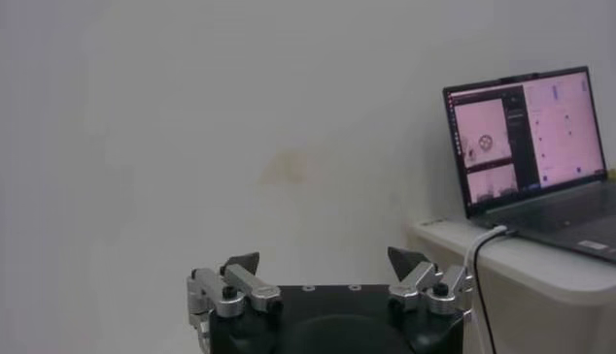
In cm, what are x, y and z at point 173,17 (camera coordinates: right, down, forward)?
(-23.9, -28.3, 57.0)

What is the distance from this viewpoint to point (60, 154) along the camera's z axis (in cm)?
54.0

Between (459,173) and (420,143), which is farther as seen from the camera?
(420,143)

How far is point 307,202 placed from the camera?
2.073 feet

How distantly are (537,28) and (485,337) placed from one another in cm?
69.5

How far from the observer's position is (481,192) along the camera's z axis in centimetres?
60.1

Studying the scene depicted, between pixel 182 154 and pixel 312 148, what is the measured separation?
242 millimetres

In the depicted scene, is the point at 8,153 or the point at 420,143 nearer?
the point at 8,153

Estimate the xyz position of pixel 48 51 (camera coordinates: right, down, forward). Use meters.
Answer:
(-0.432, -0.208, 0.532)

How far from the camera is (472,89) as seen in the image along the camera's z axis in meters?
0.610

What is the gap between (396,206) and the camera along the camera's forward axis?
67.2cm

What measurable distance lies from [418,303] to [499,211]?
52.2 centimetres

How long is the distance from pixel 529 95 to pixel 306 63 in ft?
1.488

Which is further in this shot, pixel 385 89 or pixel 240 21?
pixel 385 89

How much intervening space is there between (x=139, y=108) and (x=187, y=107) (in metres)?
0.080

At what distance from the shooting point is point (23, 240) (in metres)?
0.535

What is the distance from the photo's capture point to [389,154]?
2.179ft

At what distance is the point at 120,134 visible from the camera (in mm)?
558

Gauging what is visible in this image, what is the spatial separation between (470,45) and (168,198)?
0.702 metres

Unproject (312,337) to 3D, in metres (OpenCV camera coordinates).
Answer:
(0.002, 0.065, 0.128)

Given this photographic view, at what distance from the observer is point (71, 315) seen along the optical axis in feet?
1.814
